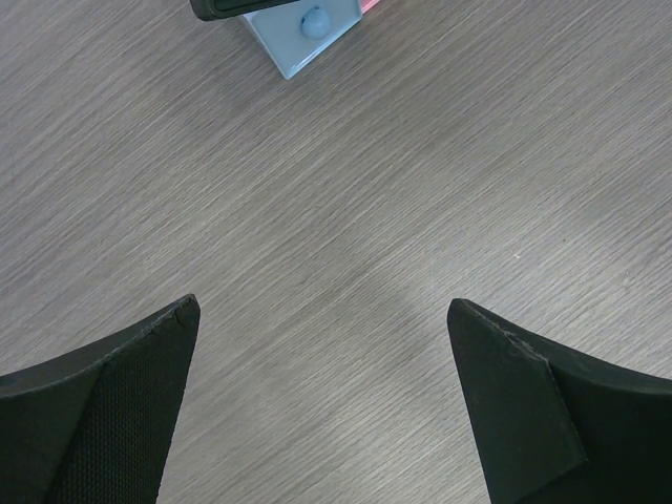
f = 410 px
1. Estimate the distance from the camera to the spot at <303, 381>. Roughly is fine. Say it as you would aloud.
twenty-nine centimetres
2. If I'm looking through this camera, how far away is the spot at <47, 248>? Roughly is fine. Say it as you would aloud.
thirty-two centimetres
3. what is distance of the spot at <390, 65> to the camera
Roughly is fine. Say it as you would aloud.
thirty centimetres
4. So which is further, the spot at <499, 438> or the spot at <87, 314>?
the spot at <87, 314>
